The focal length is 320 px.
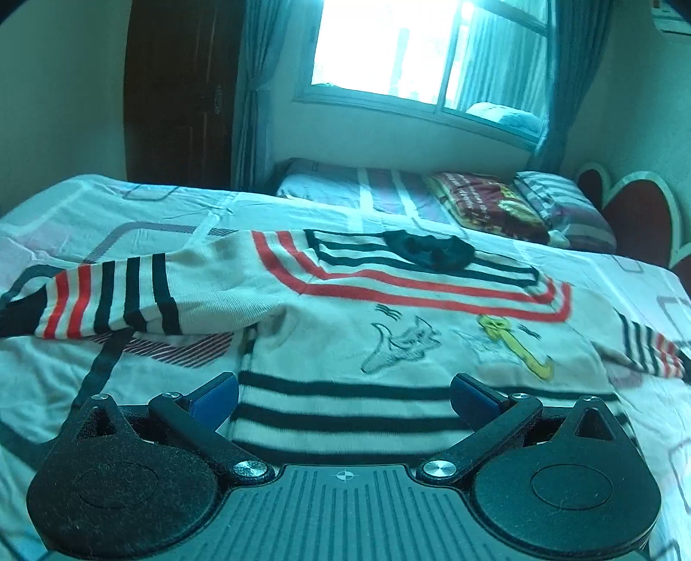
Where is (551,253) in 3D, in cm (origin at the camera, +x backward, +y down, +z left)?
(-59.4, -10.4, -44.0)

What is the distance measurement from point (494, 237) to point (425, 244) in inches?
8.21

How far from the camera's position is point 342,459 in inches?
8.86

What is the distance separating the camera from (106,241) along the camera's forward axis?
38.9cm

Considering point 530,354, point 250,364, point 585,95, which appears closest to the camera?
point 250,364

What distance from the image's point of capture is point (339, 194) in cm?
142.9

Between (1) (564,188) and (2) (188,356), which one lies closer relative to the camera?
(2) (188,356)

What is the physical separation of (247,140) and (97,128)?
1039 mm

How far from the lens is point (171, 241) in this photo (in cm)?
41.9

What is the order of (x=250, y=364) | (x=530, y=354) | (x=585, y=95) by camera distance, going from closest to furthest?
1. (x=250, y=364)
2. (x=530, y=354)
3. (x=585, y=95)

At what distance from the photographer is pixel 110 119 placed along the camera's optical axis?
4.641ft

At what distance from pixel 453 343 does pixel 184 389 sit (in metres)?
0.278

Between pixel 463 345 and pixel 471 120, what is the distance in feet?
6.429

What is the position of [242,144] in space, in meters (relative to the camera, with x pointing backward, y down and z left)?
(-1.627, -0.902, 0.601)

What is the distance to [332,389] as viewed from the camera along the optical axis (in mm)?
276

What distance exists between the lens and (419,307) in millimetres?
391

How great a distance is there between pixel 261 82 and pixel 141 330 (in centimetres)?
171.1

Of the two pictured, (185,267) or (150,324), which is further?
(185,267)

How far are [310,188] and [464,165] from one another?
1104 millimetres

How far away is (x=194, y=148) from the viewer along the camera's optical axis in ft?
5.602

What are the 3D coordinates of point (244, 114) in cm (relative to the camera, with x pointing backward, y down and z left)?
(-154.1, -106.3, 58.7)

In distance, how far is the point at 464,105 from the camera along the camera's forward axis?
2293 mm

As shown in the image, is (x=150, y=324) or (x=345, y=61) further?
(x=345, y=61)
